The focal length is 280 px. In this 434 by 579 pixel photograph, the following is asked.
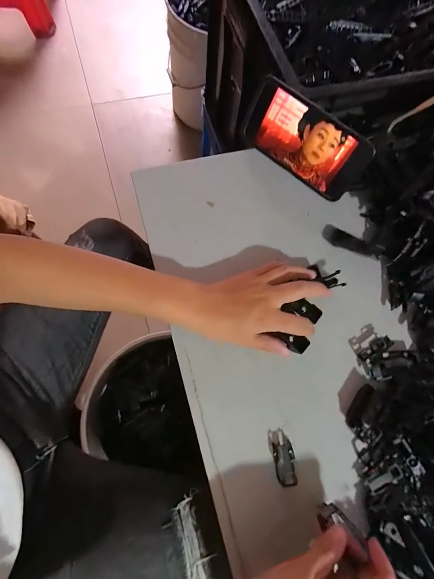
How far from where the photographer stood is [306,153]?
1.218 feet

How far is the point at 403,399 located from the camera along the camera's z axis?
1.003ft

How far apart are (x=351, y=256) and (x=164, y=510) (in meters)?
0.417

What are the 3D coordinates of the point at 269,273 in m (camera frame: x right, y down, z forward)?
(0.059, -0.018, 0.315)

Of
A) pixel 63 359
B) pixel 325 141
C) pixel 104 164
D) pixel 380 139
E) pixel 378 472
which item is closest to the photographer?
pixel 378 472

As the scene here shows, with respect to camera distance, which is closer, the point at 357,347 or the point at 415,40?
the point at 357,347

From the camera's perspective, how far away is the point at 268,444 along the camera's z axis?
0.301 meters

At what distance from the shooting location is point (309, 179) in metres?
0.389

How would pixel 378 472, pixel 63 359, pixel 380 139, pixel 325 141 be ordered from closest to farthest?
1. pixel 378 472
2. pixel 325 141
3. pixel 380 139
4. pixel 63 359

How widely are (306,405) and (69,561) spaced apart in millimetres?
342

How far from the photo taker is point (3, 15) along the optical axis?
1.165m

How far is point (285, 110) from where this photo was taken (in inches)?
14.13

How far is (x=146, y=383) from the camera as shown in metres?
0.520

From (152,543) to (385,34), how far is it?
82.6 cm

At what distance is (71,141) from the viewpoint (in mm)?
1204

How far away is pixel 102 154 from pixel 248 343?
1.157m

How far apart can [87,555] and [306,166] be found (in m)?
0.566

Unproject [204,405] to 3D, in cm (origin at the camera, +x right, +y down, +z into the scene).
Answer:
(-1.4, 12.7, 30.9)

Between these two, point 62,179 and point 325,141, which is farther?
point 62,179

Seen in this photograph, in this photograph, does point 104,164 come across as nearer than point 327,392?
No

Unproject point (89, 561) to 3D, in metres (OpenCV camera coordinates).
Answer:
(-0.156, 0.330, 0.344)

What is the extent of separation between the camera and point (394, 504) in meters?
0.281

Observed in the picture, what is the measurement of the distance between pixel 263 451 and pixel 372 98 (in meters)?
0.470
